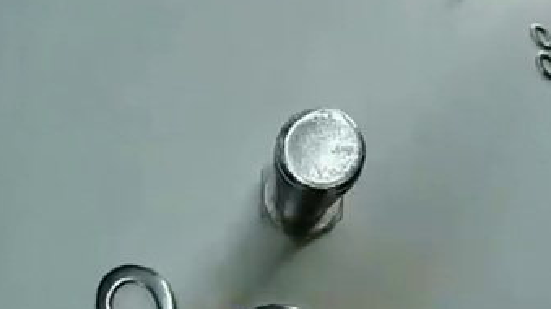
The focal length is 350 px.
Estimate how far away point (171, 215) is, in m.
0.136
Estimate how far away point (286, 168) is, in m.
0.069
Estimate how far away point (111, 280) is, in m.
0.130
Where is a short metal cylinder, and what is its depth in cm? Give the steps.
Pixel: (321, 145)
Opposite edges: (274, 154), (348, 188)
Apparent size = √((348 − 274)² + (188 − 154)²) = 81 px
Physical size ≈ 1.6 cm
Distance from the camera = focal length × physical size / apparent size = 350 × 1.6 / 81 = 6.9 cm
